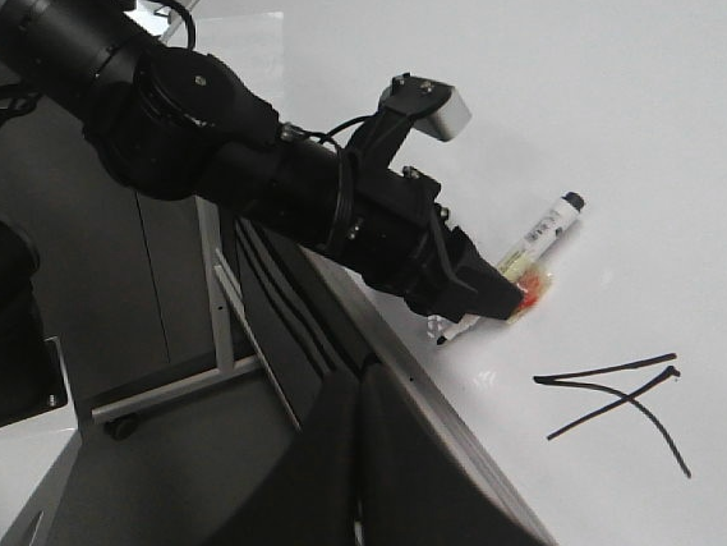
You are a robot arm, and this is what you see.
measured distance point 187,524 to point 543,180 (meters) = 1.05
dist point 201,301 to point 220,345 (meters) = 0.13
distance point 304,138 to point 392,264 (meters) = 0.08
lens-to-point 191,293 distance (meters) = 1.22
